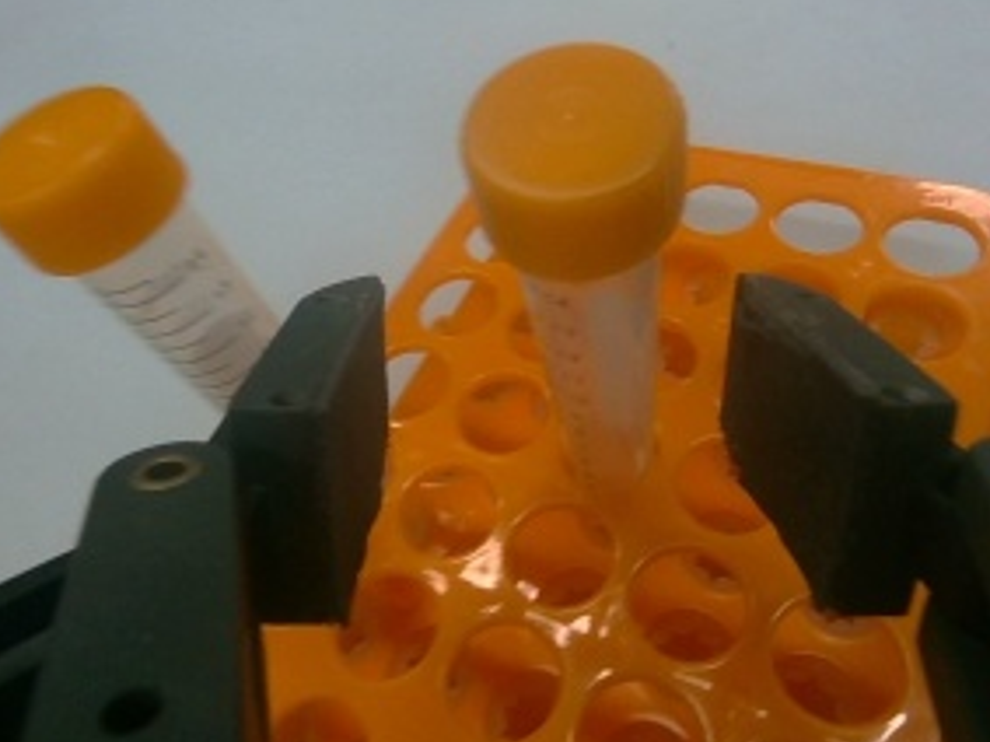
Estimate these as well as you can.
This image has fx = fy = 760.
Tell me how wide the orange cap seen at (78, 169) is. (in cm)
1.9
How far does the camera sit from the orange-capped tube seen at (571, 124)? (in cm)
7.1
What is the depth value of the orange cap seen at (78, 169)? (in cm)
8.0
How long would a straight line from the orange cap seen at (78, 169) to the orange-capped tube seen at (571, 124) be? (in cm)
5.2
